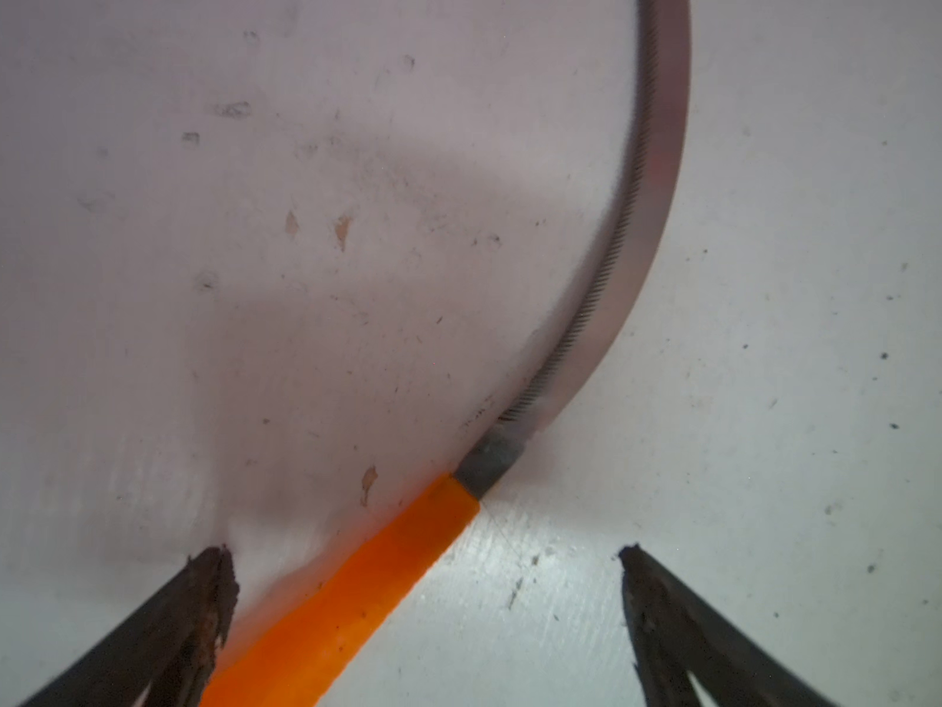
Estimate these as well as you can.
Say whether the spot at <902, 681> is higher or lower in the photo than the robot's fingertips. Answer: In the photo, the spot at <902, 681> appears lower than the robot's fingertips.
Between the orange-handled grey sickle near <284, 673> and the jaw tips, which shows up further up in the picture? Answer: In the picture, the jaw tips appear further up.
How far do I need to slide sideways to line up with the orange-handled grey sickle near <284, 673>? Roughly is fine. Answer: Probably 0.03 metres left.
